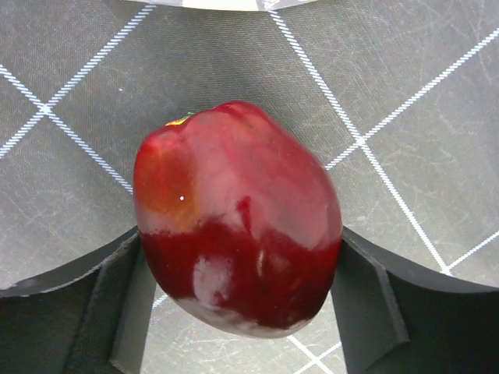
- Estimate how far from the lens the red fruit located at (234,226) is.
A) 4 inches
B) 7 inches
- A) 4 inches
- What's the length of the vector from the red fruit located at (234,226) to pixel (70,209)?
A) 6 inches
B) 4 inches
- B) 4 inches
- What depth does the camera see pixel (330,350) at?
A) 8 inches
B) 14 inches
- A) 8 inches
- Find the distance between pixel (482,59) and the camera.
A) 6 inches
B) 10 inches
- A) 6 inches
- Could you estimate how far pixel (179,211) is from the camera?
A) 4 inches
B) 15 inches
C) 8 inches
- A) 4 inches
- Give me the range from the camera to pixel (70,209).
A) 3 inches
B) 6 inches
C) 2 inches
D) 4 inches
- B) 6 inches
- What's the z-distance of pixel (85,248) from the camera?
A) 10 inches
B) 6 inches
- B) 6 inches
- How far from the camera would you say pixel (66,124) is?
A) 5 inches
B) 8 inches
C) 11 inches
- A) 5 inches
